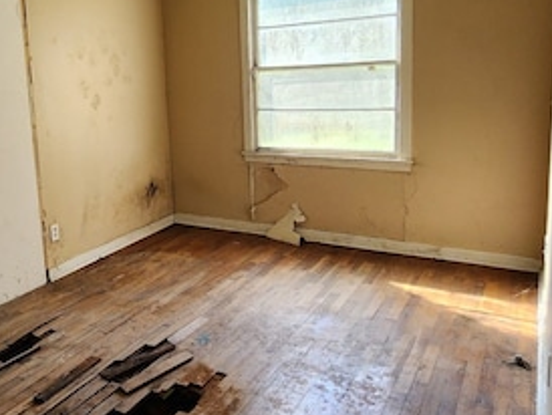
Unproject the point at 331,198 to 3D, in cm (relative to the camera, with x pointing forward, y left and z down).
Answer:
(439, -37, -9)

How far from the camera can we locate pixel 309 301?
3.43m

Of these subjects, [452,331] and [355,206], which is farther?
[355,206]

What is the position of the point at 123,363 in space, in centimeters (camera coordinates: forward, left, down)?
(259, 76, 76)

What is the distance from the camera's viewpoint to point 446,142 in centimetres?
399

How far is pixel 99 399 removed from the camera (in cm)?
232

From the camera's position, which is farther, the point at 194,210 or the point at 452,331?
the point at 194,210

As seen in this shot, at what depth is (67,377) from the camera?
96.7 inches

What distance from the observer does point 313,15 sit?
4.15m

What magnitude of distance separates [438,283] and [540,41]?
158cm

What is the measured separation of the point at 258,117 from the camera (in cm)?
451

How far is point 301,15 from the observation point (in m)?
4.18

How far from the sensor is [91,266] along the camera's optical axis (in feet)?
12.8

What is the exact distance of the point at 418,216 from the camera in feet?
13.7

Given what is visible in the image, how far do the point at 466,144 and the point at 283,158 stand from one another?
1.28 meters

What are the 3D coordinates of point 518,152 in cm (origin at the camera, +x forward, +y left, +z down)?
(383, -145, -38)

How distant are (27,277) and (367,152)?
2625 mm

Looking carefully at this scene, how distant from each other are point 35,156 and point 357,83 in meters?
2.40

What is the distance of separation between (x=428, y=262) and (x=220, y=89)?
6.73 feet

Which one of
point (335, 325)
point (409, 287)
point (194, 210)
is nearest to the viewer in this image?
point (335, 325)

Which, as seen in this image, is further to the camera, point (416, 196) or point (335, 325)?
point (416, 196)

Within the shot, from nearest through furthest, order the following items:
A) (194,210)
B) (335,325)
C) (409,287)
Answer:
(335,325) → (409,287) → (194,210)

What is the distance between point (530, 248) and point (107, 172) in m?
2.94
